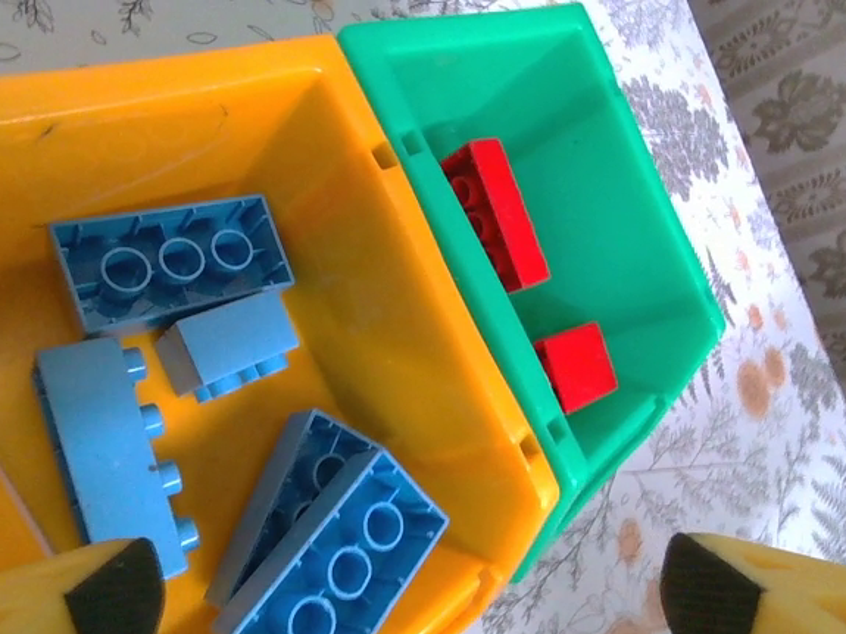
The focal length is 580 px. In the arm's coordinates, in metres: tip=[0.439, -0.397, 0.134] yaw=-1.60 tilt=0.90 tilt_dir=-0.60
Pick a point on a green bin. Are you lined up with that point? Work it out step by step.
Green bin: at (615, 177)
Where the gripper would land, going straight down: (232, 543)
Gap right in the image: about 0.125 m
Gap up in the image: about 0.134 m
Image right, in the arm's axes = (cos(yaw), sin(yaw)) = (cos(-1.60), sin(-1.60)) = (-0.029, -1.000)
Image up, in the arm's axes = (-sin(yaw), cos(yaw)) = (1.000, -0.029)
Move = gap right * image right + gap up * image up = 0.125 * (-0.029, -1.000) + 0.134 * (1.000, -0.029) = (0.130, -0.129) m
Target = tip + move = (0.439, -0.397) + (0.130, -0.129) = (0.569, -0.526) m
Distance to move = sqrt(0.130^2 + (-0.129)^2) = 0.183 m
Lined up (within 0.02 m)? 0.183 >= 0.02, so no
